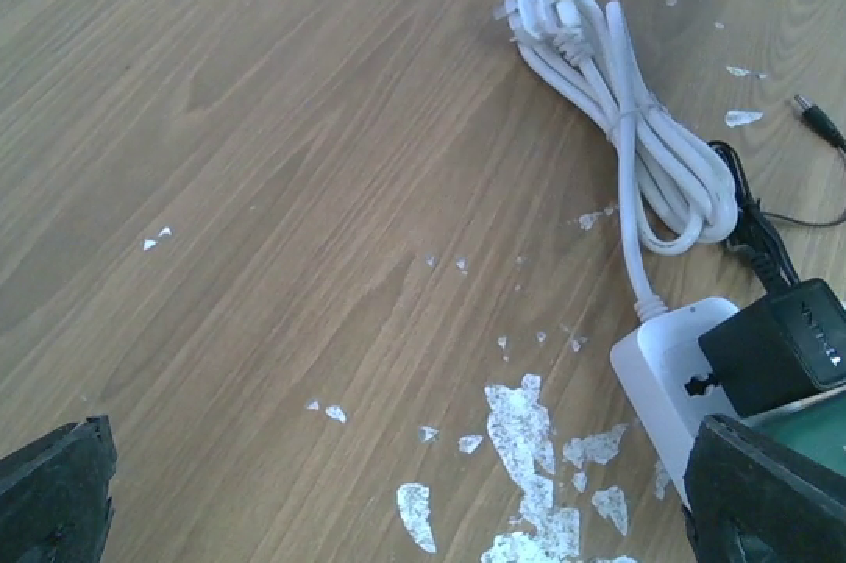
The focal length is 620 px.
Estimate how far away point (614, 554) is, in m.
0.240
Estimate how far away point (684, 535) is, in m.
0.243
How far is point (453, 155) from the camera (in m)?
0.324
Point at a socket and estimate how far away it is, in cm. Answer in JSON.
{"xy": [662, 365], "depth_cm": 24.0}
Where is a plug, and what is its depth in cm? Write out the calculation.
Location: (793, 345)
Opposite edges: (761, 298), (810, 395)
Size in pixels = √((810 - 761)² + (395 - 298)²) = 109 px
Actual size ≈ 3.4 cm
Distance = focal length × actual size / size in pixels = 620 × 3.4 / 109 = 19.3 cm
